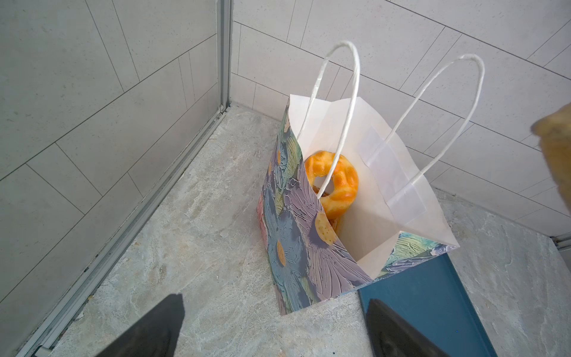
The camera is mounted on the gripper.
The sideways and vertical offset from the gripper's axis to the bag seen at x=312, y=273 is 44mm to the right and 96mm down.
